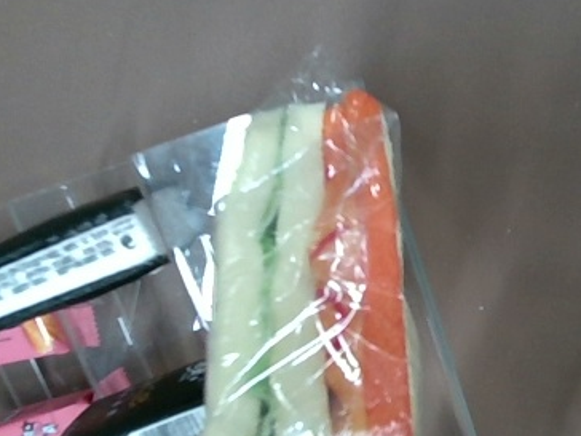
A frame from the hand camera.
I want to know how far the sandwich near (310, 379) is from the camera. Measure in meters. Close to 0.139 m.
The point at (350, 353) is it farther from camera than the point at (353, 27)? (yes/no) no
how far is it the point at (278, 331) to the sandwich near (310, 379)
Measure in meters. Close to 0.015 m.
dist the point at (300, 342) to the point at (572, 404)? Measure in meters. About 0.284 m apart.
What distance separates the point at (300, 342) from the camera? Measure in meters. About 0.144 m from the camera.
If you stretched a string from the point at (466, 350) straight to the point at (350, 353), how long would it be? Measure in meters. Close to 0.238 m.
